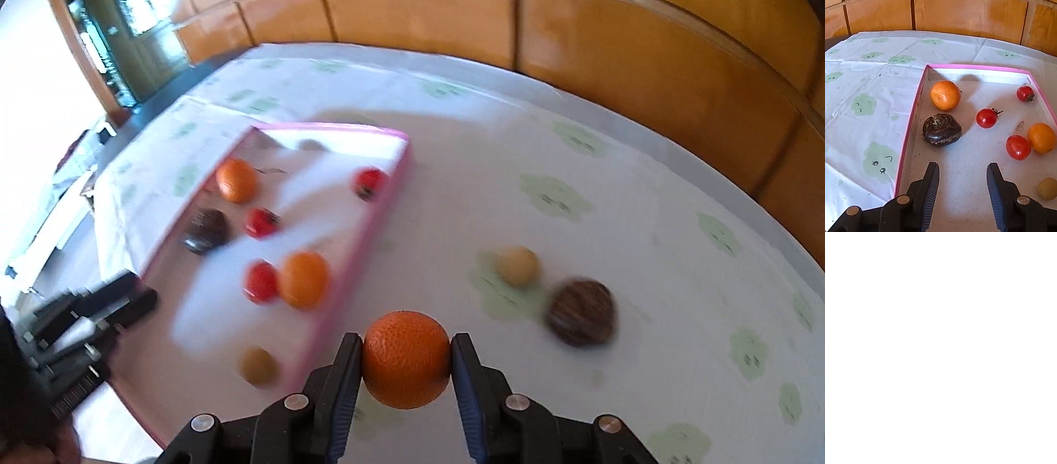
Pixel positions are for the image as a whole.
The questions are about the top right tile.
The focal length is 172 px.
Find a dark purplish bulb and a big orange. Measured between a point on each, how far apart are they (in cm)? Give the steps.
Dark purplish bulb: pixel (941, 130), depth ≈ 18.7 cm
Big orange: pixel (945, 94), depth ≈ 21.8 cm
Difference across the image ≈ 4.4 cm
Depth difference = 21.8 - 18.7 = 3.1 cm
Straight-line distance = √(difference across the image² + depth difference²) = √(4.4² + 3.1²) = 5.4 cm
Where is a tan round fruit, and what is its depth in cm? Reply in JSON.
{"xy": [1048, 188], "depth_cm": 15.1}
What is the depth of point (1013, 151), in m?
0.183
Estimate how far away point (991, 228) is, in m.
0.140
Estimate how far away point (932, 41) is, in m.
0.433
